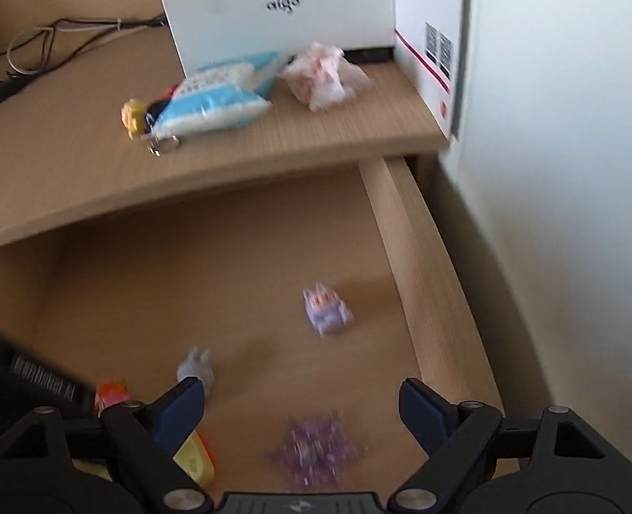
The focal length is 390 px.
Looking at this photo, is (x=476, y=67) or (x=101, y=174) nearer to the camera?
(x=476, y=67)

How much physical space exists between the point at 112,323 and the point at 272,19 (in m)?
0.31

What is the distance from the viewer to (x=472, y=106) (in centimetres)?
22.2

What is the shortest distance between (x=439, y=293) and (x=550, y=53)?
0.14m

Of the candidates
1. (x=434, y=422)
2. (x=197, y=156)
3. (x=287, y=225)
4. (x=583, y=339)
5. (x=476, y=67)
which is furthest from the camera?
(x=287, y=225)

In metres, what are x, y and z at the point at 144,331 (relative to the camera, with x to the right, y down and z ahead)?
(-0.149, 0.062, 0.316)

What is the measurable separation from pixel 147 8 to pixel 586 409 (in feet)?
2.66

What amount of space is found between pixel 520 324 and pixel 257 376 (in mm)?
189

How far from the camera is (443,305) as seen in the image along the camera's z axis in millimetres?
208

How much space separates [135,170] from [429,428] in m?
0.27

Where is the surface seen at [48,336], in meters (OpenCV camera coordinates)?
(-0.263, 0.071, 0.320)

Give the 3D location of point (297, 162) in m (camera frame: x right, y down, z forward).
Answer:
(-0.013, -0.066, 0.270)

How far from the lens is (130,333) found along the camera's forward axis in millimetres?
316

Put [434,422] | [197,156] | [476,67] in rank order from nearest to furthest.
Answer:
[434,422], [476,67], [197,156]

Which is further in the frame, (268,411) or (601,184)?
(268,411)

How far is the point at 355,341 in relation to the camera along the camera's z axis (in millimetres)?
298

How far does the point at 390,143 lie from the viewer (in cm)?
26.8

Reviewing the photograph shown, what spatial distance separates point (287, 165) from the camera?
10.66 inches

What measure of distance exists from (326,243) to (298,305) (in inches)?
2.72

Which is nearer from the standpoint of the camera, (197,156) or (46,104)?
(197,156)

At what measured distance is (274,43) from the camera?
32.0 centimetres

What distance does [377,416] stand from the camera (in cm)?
25.9

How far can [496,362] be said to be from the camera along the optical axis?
0.793 feet
